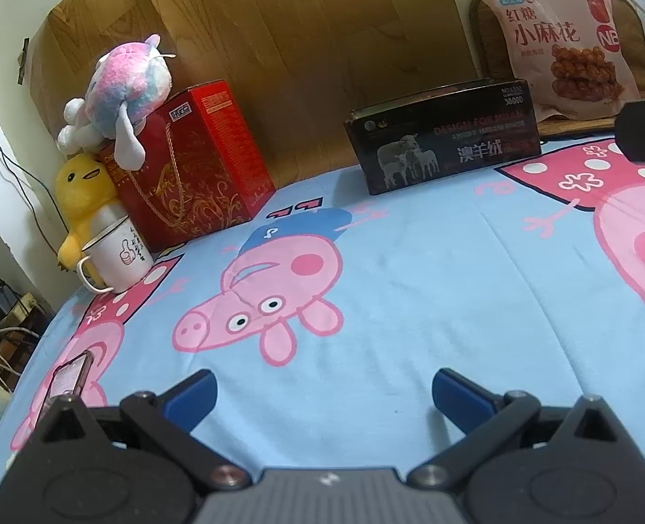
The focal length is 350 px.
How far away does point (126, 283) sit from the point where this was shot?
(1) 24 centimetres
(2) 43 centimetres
2

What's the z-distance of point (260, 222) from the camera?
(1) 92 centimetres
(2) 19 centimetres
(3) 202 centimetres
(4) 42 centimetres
4

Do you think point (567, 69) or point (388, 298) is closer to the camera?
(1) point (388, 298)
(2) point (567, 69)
1

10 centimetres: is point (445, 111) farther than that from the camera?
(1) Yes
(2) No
1

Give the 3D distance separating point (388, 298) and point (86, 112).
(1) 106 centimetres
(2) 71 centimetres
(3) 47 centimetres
3

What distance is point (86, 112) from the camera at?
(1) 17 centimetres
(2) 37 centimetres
2

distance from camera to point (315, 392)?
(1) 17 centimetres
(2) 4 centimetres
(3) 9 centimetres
1

